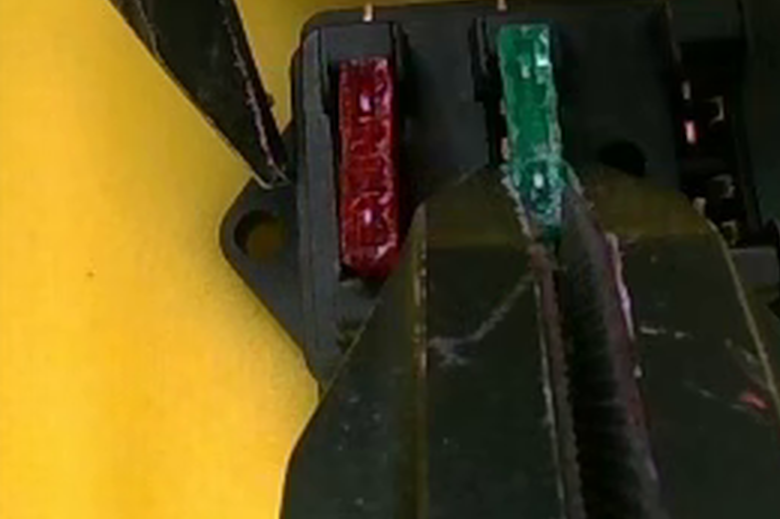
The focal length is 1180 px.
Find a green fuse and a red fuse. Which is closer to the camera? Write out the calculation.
Green fuse: at (538, 175), depth: about 9.6 cm
Red fuse: at (364, 82), depth: about 12.0 cm
Compare the depths: 9.6 < 12.0
Answer: green fuse
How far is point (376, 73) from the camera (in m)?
0.120
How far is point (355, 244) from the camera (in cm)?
11.5
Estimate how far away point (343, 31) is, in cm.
12.3
